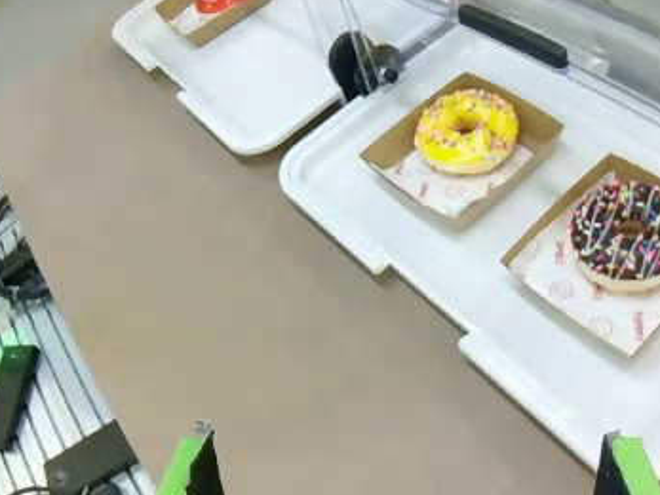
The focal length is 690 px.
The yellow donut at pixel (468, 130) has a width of 92 millimeters.
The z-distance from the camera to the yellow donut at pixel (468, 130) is 623 millimeters.
